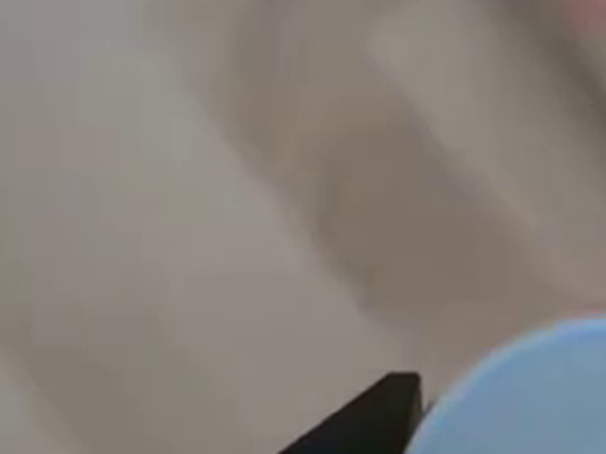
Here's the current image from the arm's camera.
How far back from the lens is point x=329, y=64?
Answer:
Around 26.8cm.
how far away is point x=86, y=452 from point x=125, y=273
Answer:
Looks like 5.4cm.
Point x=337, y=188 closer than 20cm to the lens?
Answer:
No.
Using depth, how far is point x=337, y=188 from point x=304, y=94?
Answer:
Roughly 2.9cm in a straight line.
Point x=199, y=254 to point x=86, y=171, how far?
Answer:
Around 4.1cm.
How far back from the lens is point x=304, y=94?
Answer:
Estimated at 27.0cm.
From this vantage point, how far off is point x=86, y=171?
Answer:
It's 28.3cm away.
